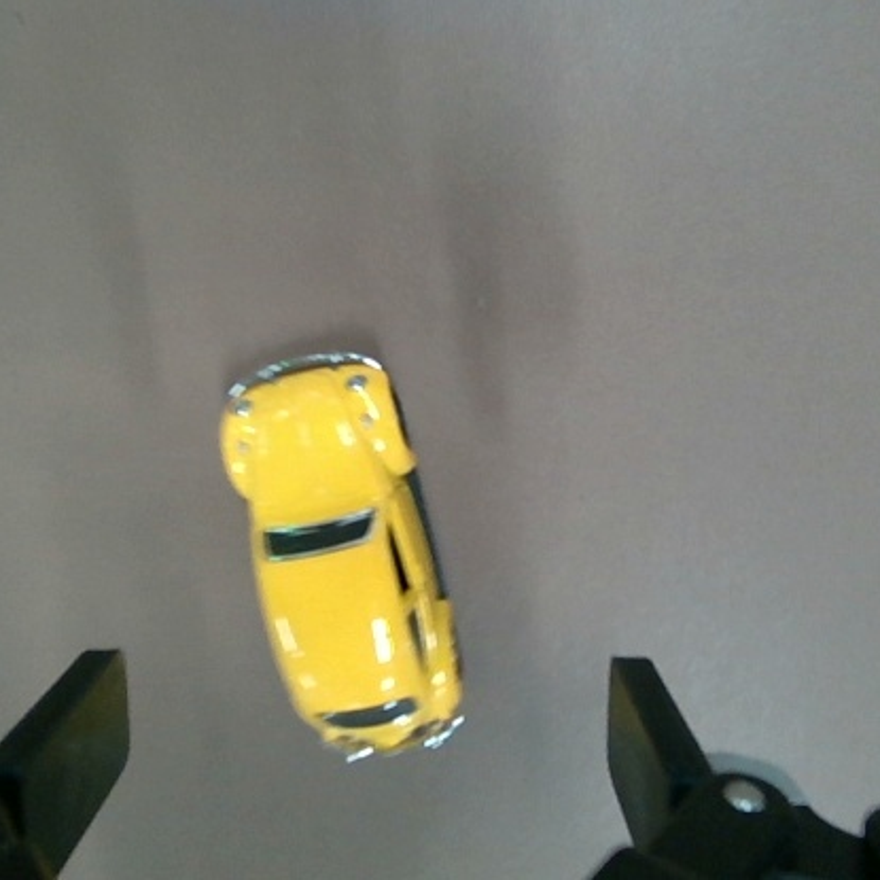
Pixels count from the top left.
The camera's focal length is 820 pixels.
**How much more forward travel do the fingers need to be level with the yellow beetle car near <319, 454> (mm)? Leave out the unit.**
39

**How far is the yellow beetle car near <319, 454> laterally from where the fingertips are (mm)?**
left by 15

**Homework: in the wrist camera image, how far above or below the gripper axis is the yellow beetle car near <319, 454> (mm)?**
up by 36

